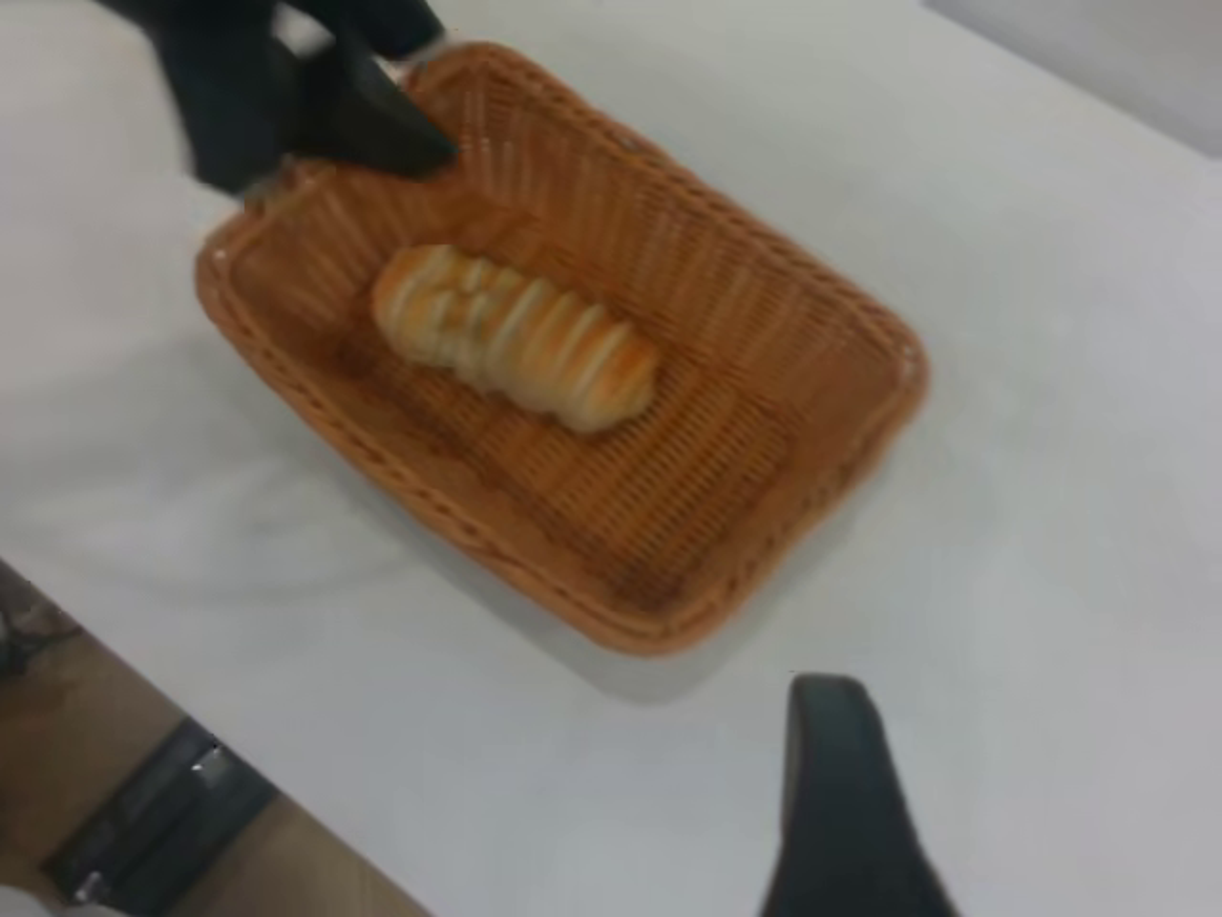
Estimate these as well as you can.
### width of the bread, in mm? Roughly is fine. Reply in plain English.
The true width of the bread is 59 millimetres.

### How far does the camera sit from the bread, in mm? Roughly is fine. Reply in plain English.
The distance from the camera to the bread comes out to 552 millimetres.

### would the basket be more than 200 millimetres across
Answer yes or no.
Yes

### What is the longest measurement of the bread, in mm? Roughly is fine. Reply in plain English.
At its longest, the bread measures roughly 145 millimetres.

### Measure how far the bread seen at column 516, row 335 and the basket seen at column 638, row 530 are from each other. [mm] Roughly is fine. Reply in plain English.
The 3D distance between the bread seen at column 516, row 335 and the basket seen at column 638, row 530 comes to 111 millimetres.

